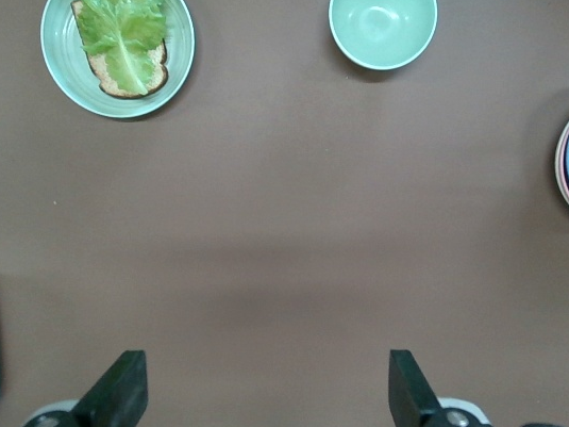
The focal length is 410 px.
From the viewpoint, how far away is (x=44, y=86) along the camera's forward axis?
0.567m

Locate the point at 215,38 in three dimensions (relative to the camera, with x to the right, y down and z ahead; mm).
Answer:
(-94, -237, 554)

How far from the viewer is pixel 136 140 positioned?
0.575 metres

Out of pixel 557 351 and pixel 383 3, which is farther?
pixel 557 351

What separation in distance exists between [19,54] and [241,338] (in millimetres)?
502

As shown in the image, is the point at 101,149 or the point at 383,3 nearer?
the point at 383,3

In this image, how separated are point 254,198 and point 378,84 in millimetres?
232

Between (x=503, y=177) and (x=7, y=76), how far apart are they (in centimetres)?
70.4

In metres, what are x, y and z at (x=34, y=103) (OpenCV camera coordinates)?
(-0.346, -0.152, 0.571)

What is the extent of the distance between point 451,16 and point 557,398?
0.586m

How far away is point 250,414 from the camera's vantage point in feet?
2.066

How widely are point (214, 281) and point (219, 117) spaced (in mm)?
233

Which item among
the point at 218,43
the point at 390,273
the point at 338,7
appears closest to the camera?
the point at 338,7

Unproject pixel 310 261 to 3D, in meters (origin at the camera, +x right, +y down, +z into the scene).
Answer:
(0.037, 0.068, 0.593)

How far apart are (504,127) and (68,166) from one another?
0.615m

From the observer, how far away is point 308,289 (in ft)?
1.967

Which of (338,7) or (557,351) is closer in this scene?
(338,7)

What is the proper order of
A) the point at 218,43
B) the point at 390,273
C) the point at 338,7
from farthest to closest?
the point at 390,273
the point at 218,43
the point at 338,7

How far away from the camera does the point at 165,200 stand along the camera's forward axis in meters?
0.585

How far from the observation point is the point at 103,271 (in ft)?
1.977

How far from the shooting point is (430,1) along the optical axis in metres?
0.507

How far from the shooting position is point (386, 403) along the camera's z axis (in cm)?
62.2

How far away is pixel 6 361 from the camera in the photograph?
2.051 ft
